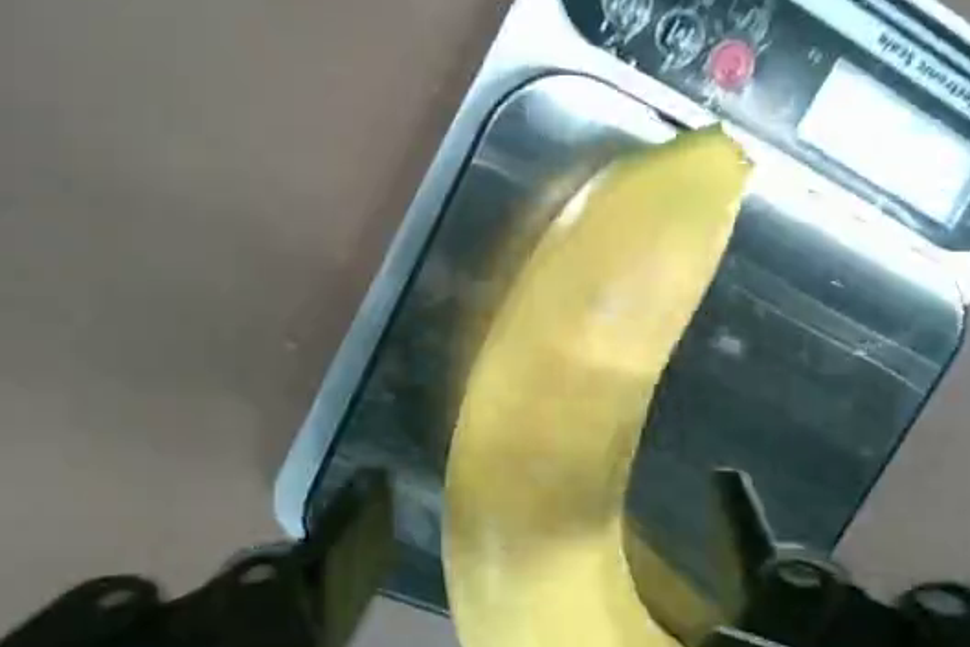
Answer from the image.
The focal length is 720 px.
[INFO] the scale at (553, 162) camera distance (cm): 17.2
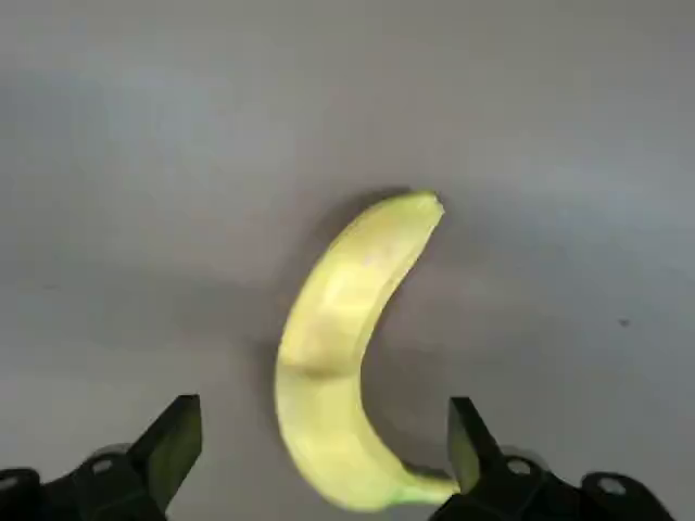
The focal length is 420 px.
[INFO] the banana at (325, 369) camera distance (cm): 19.2
